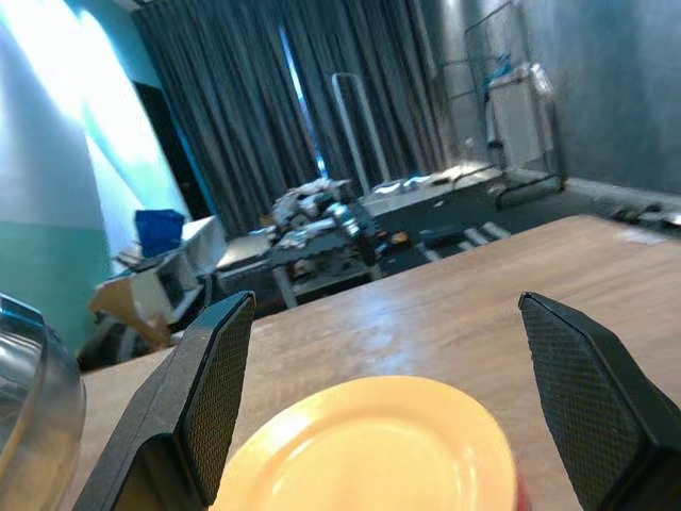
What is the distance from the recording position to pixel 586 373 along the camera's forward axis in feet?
0.26

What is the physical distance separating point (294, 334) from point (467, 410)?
0.31 m

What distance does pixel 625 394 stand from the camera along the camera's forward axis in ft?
0.23

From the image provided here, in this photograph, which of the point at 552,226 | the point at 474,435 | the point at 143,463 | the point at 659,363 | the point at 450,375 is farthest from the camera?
the point at 552,226

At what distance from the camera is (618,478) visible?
2.75 inches

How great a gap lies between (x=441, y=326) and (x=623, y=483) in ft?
1.33

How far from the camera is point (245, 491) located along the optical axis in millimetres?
281

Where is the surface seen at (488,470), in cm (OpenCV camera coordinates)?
(8.2, 12.4, 24.0)

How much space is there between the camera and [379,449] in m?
0.29

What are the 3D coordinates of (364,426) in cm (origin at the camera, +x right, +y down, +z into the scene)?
(1.6, 13.3, 32.0)

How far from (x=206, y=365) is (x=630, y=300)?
0.43 meters

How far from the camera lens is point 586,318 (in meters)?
0.09

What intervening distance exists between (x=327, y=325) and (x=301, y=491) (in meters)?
0.28

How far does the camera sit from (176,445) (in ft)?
0.21

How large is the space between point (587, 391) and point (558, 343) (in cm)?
1.2

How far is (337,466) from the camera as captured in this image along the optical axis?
11.49 inches

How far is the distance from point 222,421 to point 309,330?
0.48 meters

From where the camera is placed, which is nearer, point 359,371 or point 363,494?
point 363,494

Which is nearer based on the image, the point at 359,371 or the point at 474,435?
the point at 474,435

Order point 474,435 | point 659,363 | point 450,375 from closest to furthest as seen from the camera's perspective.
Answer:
point 474,435
point 659,363
point 450,375

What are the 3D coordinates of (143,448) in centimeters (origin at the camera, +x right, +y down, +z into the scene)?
(-3.0, 3.0, 6.3)

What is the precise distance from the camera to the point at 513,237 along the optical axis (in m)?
0.64

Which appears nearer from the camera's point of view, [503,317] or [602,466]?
[602,466]
